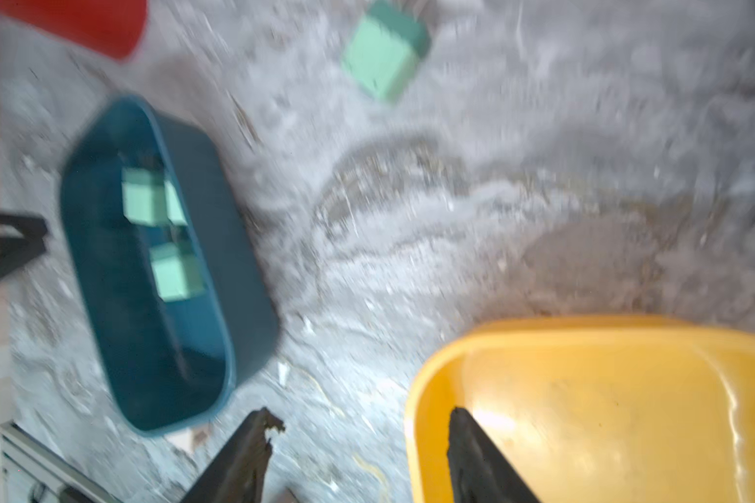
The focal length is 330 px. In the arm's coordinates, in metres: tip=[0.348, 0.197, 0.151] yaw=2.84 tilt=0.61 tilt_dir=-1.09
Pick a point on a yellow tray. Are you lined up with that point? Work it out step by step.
Yellow tray: pixel (622, 436)
Where the gripper would land if lowered vertically: (459, 315)
Gap right in the image: about 0.090 m
Gap up in the image: about -0.055 m
Image right, in the arm's axes = (cos(yaw), sin(yaw)) = (cos(2.84), sin(2.84)) = (-0.955, 0.297)
Image up, in the arm's axes = (-sin(yaw), cos(yaw)) = (-0.297, -0.955)
Move = gap right * image right + gap up * image up = 0.090 * (-0.955, 0.297) + (-0.055) * (-0.297, -0.955) = (-0.070, 0.079) m
Target = tip + move = (0.348, 0.197) + (-0.070, 0.079) = (0.278, 0.276) m
Distance to move = sqrt((-0.070)^2 + 0.079^2) = 0.106 m
Lined up (within 0.02 m)? 0.106 >= 0.02, so no
